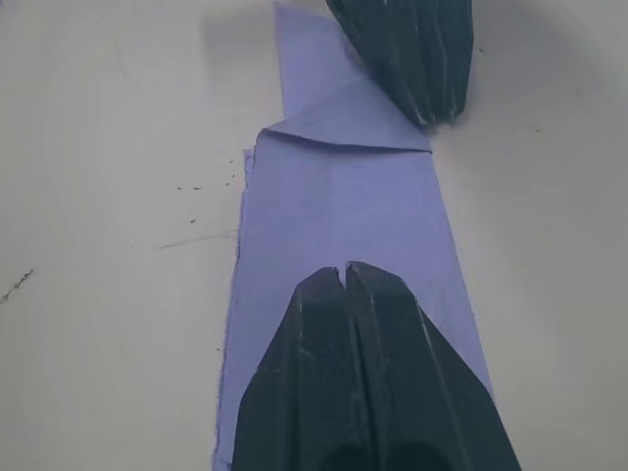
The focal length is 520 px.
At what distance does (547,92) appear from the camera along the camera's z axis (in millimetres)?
132

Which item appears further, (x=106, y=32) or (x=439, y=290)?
(x=106, y=32)

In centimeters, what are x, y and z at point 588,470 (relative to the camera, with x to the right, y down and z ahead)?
(4.4, 3.7, 8.4)

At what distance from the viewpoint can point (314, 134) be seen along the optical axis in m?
0.132

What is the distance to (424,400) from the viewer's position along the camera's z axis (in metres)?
0.063

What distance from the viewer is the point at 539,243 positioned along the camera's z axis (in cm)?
10.8

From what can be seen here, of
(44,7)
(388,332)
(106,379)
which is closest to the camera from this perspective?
(388,332)

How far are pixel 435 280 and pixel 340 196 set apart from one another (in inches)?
1.13

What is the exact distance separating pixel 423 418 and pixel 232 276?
0.060m

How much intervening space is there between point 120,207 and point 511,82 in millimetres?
105

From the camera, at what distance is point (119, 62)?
16.7 cm

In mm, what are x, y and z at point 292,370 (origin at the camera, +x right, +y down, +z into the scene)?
(-3, 17, 66)

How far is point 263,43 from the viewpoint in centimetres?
16.2

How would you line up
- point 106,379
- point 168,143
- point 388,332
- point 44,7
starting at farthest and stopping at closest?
point 44,7
point 168,143
point 106,379
point 388,332

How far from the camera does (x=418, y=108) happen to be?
12.5 cm

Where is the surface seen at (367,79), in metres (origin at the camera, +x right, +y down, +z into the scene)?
(0.014, -0.043, 0.142)

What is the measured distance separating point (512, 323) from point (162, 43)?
138mm

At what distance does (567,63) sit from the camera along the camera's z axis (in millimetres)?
138

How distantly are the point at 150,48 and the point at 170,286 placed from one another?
0.310 ft

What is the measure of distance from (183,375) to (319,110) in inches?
2.98

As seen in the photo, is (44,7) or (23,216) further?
(44,7)

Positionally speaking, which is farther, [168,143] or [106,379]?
[168,143]

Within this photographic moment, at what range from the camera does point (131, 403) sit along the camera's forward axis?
0.098 meters
